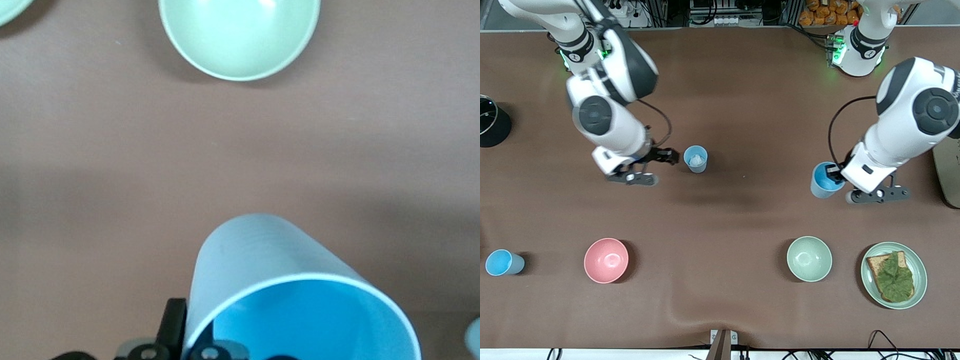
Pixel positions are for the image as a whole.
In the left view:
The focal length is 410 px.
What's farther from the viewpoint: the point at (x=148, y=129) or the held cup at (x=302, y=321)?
the point at (x=148, y=129)

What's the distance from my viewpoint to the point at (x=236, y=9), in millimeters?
approx. 385 mm

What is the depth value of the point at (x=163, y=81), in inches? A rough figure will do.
approx. 16 in

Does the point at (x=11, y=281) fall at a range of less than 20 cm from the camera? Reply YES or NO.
NO

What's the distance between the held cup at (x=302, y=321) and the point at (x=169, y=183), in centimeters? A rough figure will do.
approx. 26 cm

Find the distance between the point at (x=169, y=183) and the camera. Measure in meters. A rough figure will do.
approx. 0.42 m

